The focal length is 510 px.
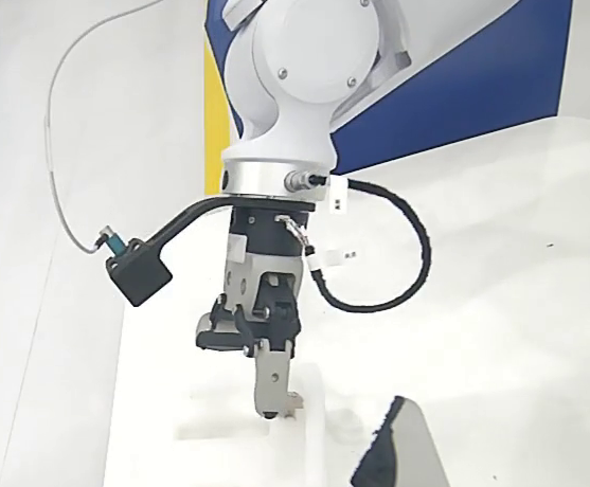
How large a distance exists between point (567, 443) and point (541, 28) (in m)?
0.506

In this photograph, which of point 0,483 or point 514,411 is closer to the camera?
point 514,411

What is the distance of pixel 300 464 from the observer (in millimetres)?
449

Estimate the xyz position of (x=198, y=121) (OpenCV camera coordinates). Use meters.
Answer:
(-0.393, -0.504, 2.243)

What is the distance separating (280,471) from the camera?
44.6 centimetres

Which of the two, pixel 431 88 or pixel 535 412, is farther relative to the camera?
pixel 431 88

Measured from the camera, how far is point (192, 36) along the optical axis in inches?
112.20

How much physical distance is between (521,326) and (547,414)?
95 mm

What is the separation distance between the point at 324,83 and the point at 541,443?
0.340 metres

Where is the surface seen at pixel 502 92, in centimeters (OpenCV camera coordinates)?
(25.4, -18.4, 80.8)

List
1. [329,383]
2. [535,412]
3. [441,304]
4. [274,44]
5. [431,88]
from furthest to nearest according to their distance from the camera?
[431,88] → [441,304] → [329,383] → [535,412] → [274,44]

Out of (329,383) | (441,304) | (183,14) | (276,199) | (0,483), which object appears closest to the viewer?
(276,199)

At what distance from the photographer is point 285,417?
48.7 cm

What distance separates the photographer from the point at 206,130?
2.174 metres

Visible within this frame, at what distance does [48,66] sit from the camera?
3225mm

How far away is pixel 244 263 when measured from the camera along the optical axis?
0.387 m

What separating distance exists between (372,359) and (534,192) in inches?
10.76

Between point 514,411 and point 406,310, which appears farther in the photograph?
point 406,310

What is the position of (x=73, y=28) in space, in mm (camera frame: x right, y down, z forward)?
(-1458, -1477, 3537)

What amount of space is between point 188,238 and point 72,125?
2.127 metres

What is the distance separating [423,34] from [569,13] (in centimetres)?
43.5

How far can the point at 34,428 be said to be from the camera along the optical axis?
49.83 inches

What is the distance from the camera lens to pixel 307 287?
25.43 inches
